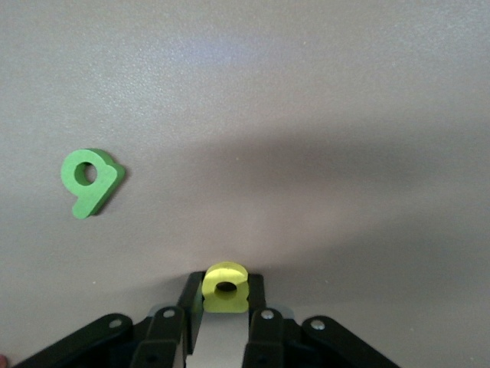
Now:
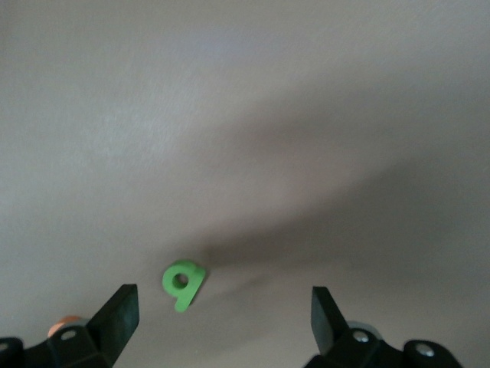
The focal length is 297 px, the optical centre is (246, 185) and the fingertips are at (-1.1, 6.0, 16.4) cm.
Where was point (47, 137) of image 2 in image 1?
out of view
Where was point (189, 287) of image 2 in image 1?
[96, 186]
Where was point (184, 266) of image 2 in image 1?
[96, 154]
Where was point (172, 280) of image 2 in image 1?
[75, 169]
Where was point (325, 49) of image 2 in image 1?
out of view
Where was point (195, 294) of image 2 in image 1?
[103, 198]
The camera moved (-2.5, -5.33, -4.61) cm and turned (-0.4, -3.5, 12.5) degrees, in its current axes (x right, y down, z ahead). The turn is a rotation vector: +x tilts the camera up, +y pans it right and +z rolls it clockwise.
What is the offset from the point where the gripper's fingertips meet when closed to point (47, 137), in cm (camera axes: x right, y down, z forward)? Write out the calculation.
In image 1: out of view, so can't triangulate
Estimated depth ≈ 18.6 cm
Right of the camera = (x - centre x) · depth / focal length = (47 - 246) · 18.6 / 297 = -12.5 cm
Down from the camera = (y - centre y) · depth / focal length = (137 - 185) · 18.6 / 297 = -3.0 cm
Offset = (right, down, depth) - fingertips = (-12.5, -3.0, 18.6) - (-1.1, 6.0, 16.4) = (-11.4, -9.0, 2.2) cm
Is that point where the fingertips would close? no
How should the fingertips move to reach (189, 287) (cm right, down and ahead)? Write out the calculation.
In image 1: (96, 186)
Lens distortion: small
With the camera's turn undone = (96, 186) rotated by (0.4, 3.5, -12.5) degrees = (121, 214)
Disparity in y = 214 - 287 = -73 px
Pixels from centre = 214 - 185 = 29 px
Depth = (focal length · move down - pixels from centre · move ahead) / disparity = (297 · (-5.33) - 29 · (-4.61)) / (-73) = (-1583.01 - (-133.69)) / (-73) = -1449.32 / (-73) = 19.9 cm
Right of the camera = (x - centre x) · depth / focal length = (189 - 246) · 19.9 / 297 = -3.8 cm
Down from the camera = (y - centre y) · depth / focal length = (287 - 185) · 19.9 / 297 = 6.8 cm
Offset = (right, down, depth) - fingertips = (-3.8, 6.8, 19.9) - (-1.1, 6.0, 16.4) = (-2.7, 0.8, 3.5) cm
Is that point where the fingertips would close? no
